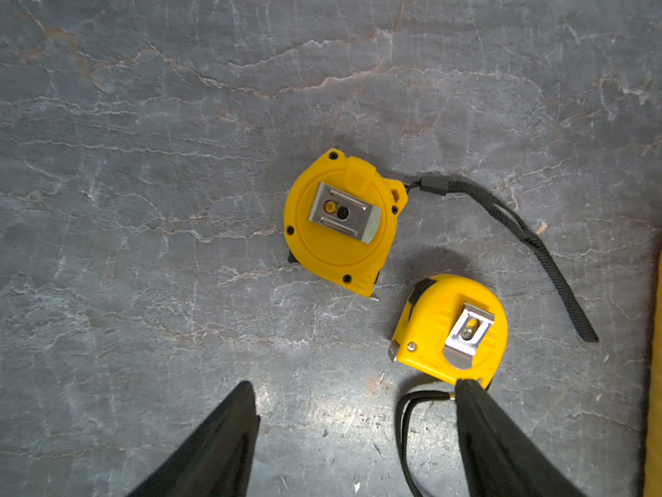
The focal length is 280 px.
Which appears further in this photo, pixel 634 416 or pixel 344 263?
pixel 634 416

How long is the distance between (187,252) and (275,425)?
107 millimetres

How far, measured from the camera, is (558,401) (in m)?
0.176

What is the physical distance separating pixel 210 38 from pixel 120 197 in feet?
0.321

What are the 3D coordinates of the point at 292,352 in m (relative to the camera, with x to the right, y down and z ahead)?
(-0.022, 0.057, 0.171)

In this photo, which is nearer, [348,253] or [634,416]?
[348,253]

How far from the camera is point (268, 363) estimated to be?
17.0 centimetres

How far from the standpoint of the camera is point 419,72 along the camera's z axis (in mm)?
166

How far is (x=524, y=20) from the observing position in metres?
0.166

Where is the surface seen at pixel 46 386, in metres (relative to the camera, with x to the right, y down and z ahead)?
(-0.154, 0.070, 0.168)

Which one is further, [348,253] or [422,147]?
[422,147]

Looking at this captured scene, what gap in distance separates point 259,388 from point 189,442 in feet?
0.339

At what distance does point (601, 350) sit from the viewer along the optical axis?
0.576ft

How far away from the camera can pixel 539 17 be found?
16.6 cm

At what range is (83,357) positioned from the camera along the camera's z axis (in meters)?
0.168

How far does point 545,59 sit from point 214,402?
11.14 inches

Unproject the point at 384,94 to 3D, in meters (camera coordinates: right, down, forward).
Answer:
(0.033, -0.087, 0.166)

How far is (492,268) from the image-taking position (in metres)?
0.172

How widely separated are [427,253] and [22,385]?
236 millimetres

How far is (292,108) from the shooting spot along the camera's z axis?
0.165m
